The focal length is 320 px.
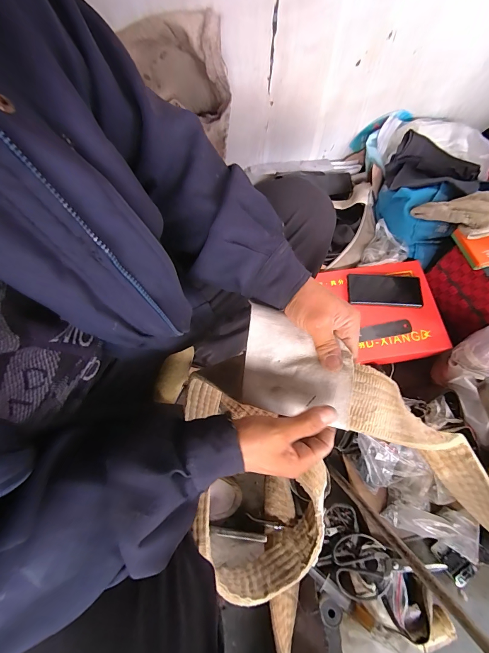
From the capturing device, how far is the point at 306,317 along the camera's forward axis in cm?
33.4

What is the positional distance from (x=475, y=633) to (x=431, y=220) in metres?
0.609

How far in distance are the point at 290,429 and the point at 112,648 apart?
8.91 inches

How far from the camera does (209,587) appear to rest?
0.313 meters

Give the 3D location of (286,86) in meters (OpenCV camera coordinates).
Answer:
(0.081, -0.462, 0.610)

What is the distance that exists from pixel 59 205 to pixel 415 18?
0.682 meters

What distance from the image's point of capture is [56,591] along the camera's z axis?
0.245 m

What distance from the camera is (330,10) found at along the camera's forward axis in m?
0.505

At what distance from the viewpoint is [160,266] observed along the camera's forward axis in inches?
10.11

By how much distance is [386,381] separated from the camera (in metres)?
0.350

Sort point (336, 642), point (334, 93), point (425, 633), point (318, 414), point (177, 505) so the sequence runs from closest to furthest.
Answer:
point (177, 505), point (318, 414), point (425, 633), point (336, 642), point (334, 93)

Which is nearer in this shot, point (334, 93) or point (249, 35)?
point (249, 35)

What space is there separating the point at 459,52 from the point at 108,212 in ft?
2.455

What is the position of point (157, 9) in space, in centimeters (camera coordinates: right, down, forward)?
(-12.4, -45.1, 45.0)

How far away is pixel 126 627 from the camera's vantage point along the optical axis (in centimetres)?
26.5

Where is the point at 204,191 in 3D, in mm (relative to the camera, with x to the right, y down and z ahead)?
(-42, -140, 329)

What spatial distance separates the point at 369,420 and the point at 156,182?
32.1 cm

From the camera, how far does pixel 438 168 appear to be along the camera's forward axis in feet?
2.162

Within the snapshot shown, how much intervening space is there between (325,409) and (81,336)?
0.241m

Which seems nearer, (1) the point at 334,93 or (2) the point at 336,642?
(2) the point at 336,642

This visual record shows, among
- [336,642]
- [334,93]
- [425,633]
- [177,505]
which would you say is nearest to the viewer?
[177,505]

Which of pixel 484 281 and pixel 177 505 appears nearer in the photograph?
pixel 177 505

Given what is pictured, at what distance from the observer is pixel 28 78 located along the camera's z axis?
179 millimetres
